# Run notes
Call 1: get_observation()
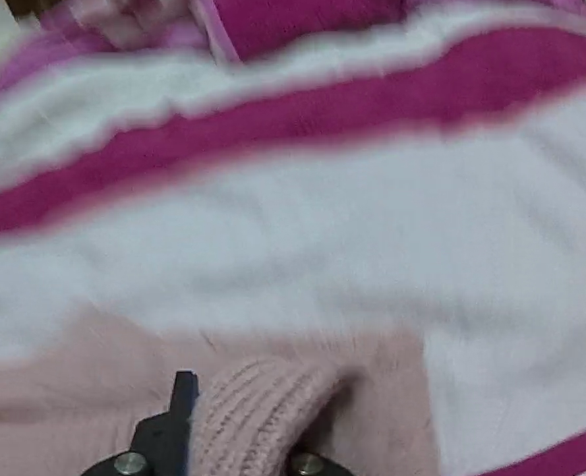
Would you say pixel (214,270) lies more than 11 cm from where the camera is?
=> yes
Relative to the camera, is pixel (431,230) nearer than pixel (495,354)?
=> no
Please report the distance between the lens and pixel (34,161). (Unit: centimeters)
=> 40.8 cm
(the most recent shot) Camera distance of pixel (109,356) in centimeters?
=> 16.0 cm
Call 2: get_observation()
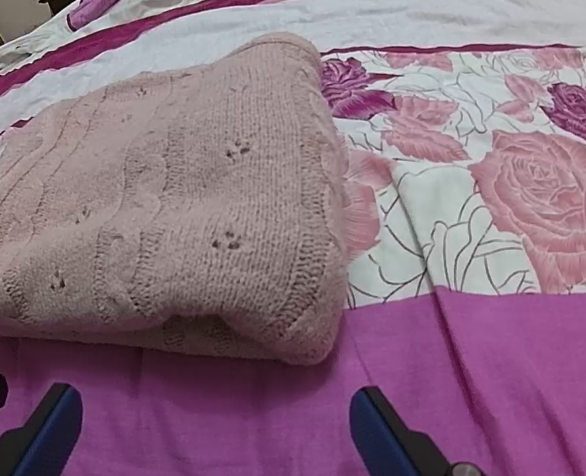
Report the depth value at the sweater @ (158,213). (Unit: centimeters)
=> 15.2 cm
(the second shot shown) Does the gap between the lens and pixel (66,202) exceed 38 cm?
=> no
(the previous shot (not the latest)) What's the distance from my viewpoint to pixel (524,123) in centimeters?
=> 23.5 cm
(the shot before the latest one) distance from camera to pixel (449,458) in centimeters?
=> 11.7 cm
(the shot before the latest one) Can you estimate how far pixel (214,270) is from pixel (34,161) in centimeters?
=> 35.8 cm
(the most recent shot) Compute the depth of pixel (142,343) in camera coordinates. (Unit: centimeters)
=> 16.5 cm
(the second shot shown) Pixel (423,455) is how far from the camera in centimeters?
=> 8.2 cm
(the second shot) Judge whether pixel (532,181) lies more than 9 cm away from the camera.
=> yes
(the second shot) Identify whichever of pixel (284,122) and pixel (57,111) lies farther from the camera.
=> pixel (57,111)
